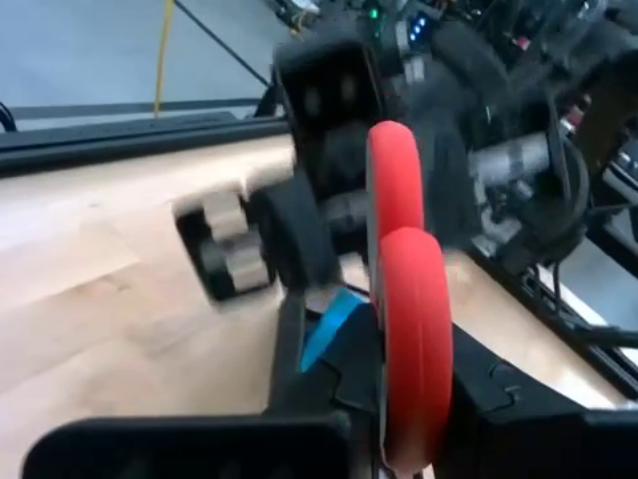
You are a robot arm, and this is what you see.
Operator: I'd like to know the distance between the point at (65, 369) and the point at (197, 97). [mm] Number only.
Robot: 2258
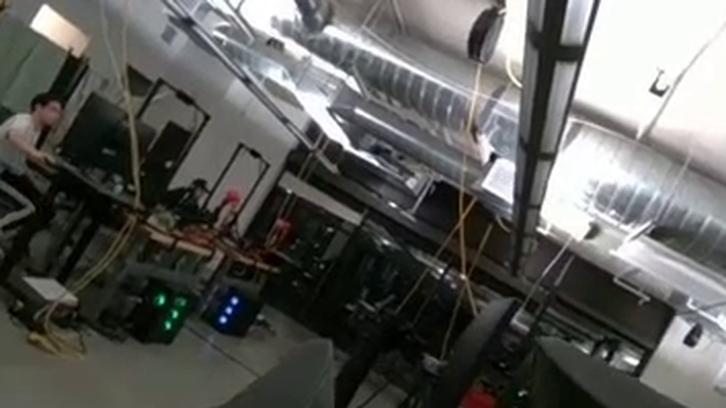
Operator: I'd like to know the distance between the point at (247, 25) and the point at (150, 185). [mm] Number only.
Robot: 1588
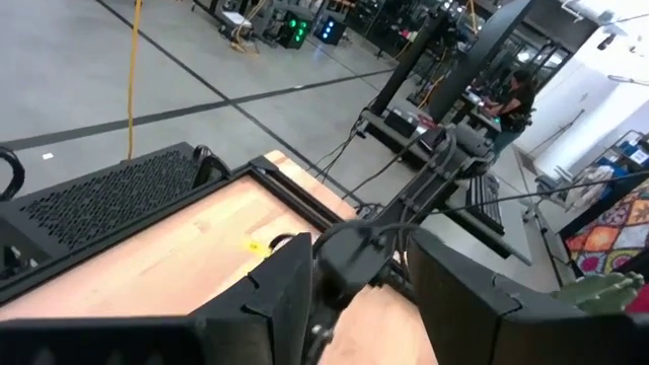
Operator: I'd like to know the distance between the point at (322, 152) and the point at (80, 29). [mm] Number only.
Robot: 2130
